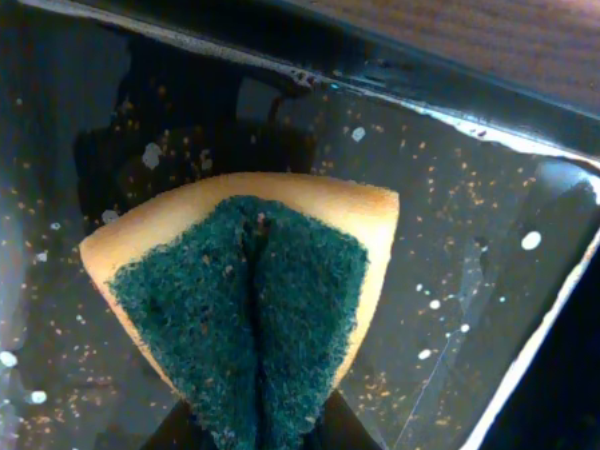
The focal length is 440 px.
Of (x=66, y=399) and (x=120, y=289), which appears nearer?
(x=120, y=289)

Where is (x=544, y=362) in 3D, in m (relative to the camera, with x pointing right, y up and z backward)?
(0.078, -0.044, -0.146)

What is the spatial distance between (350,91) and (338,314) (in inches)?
2.12

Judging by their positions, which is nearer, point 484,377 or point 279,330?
point 279,330

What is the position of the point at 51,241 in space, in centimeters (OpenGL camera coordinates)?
(-5.9, -0.4, -9.8)

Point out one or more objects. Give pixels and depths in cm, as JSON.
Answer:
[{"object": "yellow sponge", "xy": [251, 305], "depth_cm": 7.7}]

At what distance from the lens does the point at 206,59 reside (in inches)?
3.59

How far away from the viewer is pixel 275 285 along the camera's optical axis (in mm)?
76

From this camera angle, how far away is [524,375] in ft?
0.49

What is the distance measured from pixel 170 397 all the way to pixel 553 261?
0.398ft

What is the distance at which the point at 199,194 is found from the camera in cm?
8.3

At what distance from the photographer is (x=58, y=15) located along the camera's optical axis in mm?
81

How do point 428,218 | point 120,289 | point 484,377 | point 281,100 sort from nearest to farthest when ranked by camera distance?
point 120,289
point 281,100
point 428,218
point 484,377

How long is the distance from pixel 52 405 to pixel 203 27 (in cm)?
10.8

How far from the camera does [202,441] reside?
6.5cm

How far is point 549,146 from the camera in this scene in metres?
0.12

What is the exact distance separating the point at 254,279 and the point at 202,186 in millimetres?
22

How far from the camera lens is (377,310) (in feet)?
0.42
